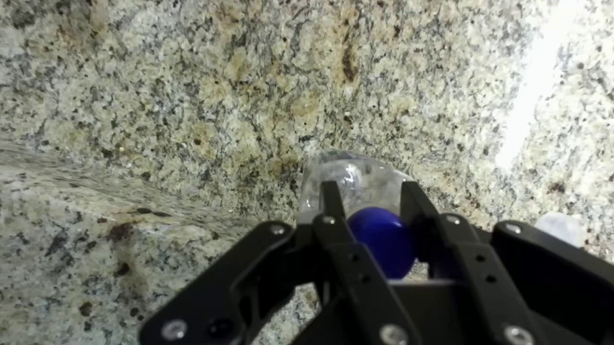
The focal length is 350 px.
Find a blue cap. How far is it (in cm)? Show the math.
Location: (383, 241)
Opposite edges: (364, 209), (410, 268)
Size in pixels = sqrt((410 - 364)**2 + (268 - 209)**2) = 75 px
Real size ~ 3.0 cm
Depth = focal length * real size / size in pixels = 350 * 3.0 / 75 = 14.0 cm
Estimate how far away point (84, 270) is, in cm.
22.1
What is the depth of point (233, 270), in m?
0.099
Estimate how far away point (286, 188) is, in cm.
33.6
